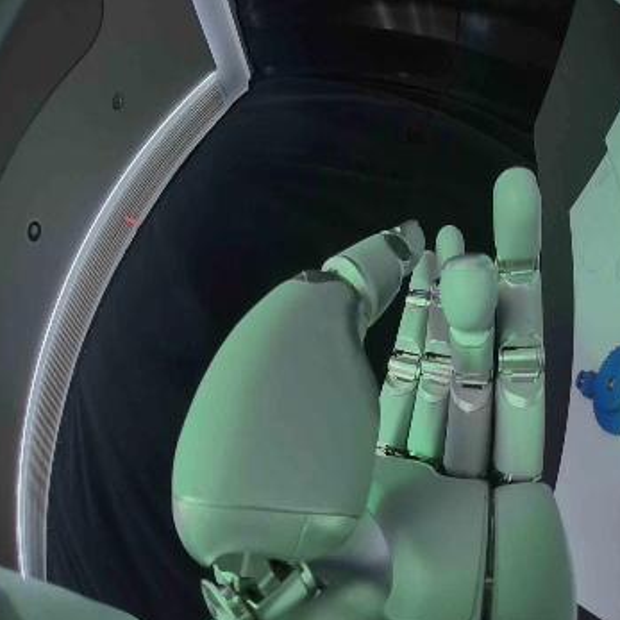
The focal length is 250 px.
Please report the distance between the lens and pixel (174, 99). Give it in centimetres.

approx. 104.0 cm

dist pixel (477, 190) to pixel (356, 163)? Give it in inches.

approx. 16.3 in

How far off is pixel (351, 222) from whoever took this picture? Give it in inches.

approx. 27.8 in

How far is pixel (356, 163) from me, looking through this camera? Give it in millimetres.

approx. 780 mm

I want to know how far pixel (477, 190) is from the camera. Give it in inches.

approx. 23.8 in

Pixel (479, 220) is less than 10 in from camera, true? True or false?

false

